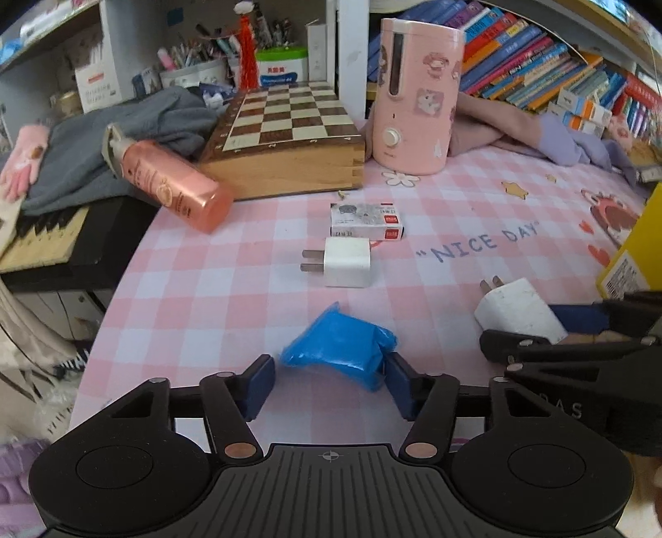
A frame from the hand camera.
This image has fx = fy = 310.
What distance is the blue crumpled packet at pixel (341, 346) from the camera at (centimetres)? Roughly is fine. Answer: around 14 centimeters
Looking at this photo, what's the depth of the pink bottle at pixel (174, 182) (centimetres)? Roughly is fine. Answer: around 21 centimeters
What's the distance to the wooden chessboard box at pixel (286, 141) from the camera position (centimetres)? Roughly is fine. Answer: around 25 centimeters
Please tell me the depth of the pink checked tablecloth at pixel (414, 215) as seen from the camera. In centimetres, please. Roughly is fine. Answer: around 26 centimeters
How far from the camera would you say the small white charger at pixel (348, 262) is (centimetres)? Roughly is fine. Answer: around 19 centimeters
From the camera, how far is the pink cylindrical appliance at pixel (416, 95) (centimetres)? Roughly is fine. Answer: around 24 centimeters
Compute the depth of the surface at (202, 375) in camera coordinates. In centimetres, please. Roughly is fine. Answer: around 16 centimeters
